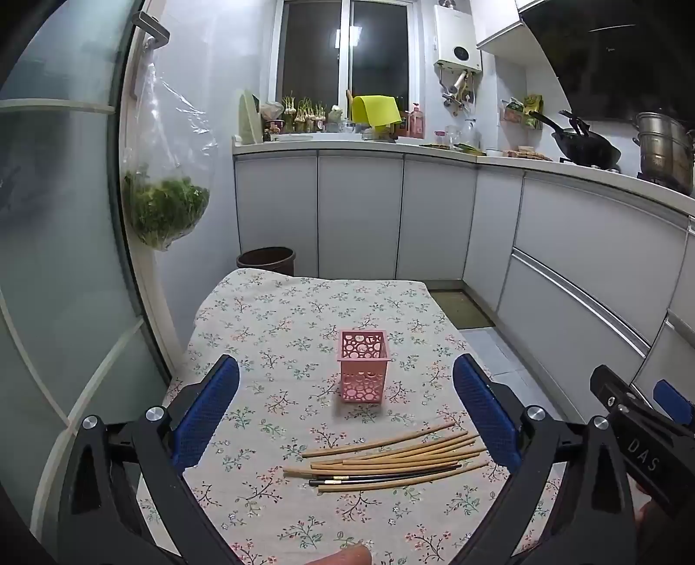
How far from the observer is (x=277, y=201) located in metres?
1.181

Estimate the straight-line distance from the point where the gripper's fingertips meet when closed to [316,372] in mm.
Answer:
369

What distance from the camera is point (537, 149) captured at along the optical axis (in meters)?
1.209

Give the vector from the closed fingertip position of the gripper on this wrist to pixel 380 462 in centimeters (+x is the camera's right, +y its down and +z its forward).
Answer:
(4.4, 20.5, 17.0)

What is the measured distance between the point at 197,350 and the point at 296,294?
0.324 meters

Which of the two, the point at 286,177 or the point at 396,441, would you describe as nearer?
the point at 396,441

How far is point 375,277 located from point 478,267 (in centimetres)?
54.1

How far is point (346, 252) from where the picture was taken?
1.317m

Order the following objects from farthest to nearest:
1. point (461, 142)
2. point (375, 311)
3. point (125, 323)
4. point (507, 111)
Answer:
point (461, 142) → point (507, 111) → point (375, 311) → point (125, 323)

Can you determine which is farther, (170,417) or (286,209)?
(286,209)

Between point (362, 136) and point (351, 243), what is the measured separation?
0.783 metres

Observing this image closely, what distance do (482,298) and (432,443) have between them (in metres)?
1.059

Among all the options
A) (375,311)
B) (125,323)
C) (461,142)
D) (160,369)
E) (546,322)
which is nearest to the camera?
(125,323)

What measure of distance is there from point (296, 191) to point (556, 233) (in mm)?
1086

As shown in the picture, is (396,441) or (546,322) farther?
(546,322)

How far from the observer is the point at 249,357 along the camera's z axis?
493 millimetres

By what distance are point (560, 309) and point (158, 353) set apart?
3.620 feet

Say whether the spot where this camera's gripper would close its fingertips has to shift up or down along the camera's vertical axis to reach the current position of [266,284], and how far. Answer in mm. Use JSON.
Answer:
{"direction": "up", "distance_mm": 34}

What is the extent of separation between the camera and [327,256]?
4.320 ft

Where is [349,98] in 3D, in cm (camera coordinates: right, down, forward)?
(1.0, -126.8, 151.7)

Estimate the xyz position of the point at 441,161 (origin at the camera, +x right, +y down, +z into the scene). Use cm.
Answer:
(45.6, -59.6, 114.4)

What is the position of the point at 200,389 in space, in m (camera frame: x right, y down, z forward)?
(-0.051, 0.036, 0.077)

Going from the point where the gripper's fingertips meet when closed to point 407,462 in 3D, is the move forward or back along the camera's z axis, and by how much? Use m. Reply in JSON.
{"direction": "forward", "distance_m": 0.169}

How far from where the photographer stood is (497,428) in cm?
6.8

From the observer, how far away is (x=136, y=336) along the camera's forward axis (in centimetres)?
34.8

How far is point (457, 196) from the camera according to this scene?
122.1 centimetres

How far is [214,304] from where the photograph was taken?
0.610 metres
